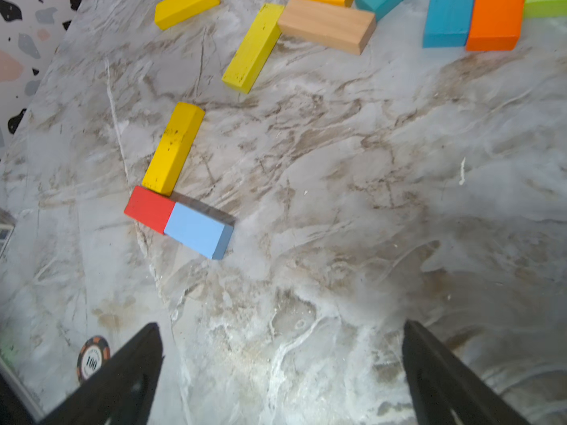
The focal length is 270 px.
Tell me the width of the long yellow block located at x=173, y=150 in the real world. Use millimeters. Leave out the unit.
31
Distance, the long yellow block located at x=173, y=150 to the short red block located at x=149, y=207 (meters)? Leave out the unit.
0.056
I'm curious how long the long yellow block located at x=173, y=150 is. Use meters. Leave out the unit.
0.089
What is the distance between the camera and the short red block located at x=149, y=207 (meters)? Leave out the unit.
0.259
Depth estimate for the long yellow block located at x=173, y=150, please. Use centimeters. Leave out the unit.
26.9
